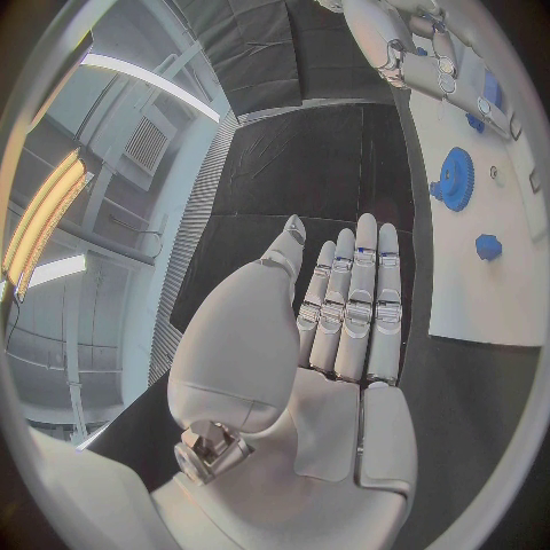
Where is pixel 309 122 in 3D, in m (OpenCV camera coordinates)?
(0.227, -0.865, 0.878)

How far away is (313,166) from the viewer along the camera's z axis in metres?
0.820

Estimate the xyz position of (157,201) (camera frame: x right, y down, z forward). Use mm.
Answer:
(-1563, -789, 1597)

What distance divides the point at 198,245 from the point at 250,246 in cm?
49.2

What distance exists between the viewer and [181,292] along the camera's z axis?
1.045 metres

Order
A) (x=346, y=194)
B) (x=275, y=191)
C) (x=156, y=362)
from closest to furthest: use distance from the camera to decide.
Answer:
(x=346, y=194) < (x=275, y=191) < (x=156, y=362)

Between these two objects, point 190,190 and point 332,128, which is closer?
point 332,128

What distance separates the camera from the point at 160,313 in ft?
4.168

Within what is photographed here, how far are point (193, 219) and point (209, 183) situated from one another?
0.301 m

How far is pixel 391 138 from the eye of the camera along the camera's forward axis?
0.627 meters

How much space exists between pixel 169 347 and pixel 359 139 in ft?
6.240

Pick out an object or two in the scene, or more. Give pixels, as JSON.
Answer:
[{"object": "blue gear", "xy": [454, 177]}]

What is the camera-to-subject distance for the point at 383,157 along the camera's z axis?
2.110ft

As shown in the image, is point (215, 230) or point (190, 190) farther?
point (190, 190)

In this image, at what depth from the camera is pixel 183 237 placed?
4.225 ft

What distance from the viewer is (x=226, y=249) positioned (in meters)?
0.989

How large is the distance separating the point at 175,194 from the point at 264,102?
1.212 meters

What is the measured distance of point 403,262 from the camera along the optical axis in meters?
0.568
